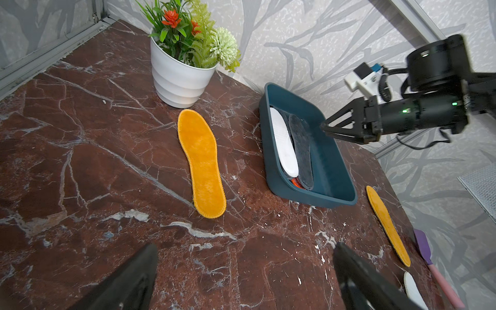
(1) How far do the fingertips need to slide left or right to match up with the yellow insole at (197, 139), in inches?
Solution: 4.2 inches left.
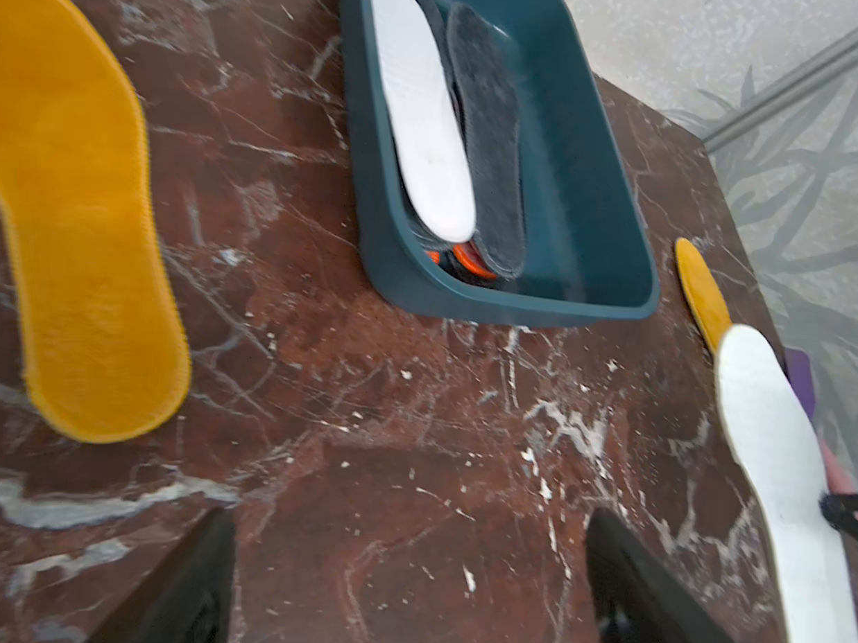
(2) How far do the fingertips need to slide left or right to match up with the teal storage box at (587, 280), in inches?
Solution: 5.9 inches right.
